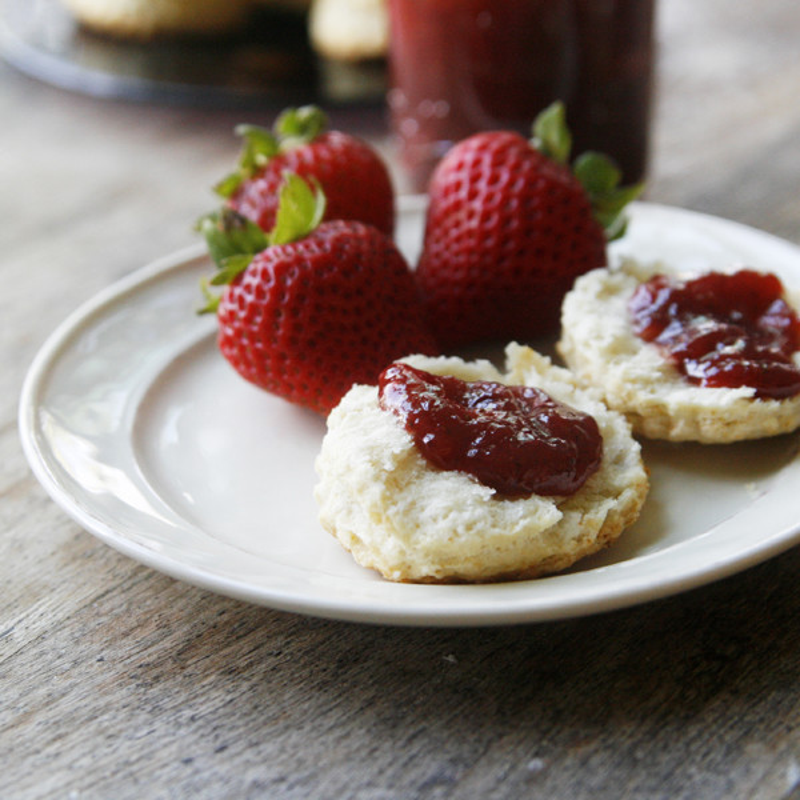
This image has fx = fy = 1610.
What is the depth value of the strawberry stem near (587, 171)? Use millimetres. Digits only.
359
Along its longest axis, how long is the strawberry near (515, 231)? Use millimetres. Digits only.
54
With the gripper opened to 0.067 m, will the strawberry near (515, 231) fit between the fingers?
Yes.
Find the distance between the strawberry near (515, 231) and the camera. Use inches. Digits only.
13.6
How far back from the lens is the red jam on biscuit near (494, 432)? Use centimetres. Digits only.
28.6
